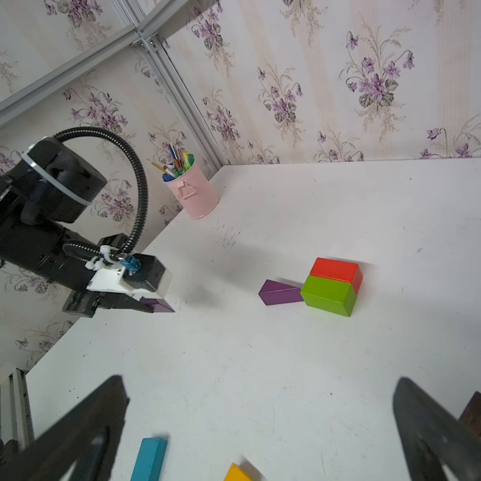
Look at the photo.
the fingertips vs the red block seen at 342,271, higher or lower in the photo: Lower
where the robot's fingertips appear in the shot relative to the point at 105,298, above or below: Below
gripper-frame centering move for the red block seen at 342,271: Right by 11 cm, down by 10 cm
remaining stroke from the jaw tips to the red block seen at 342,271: 23 cm
